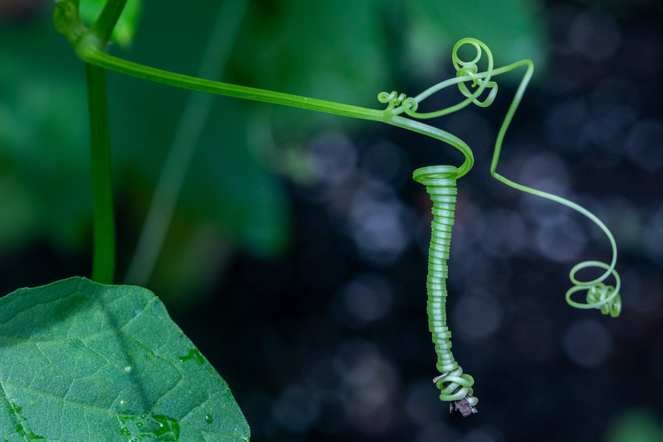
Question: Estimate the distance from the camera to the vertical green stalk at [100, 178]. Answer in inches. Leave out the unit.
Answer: 6.3

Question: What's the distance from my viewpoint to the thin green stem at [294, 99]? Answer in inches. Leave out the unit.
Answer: 5.5

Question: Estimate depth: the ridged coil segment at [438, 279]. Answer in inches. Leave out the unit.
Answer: 5.7

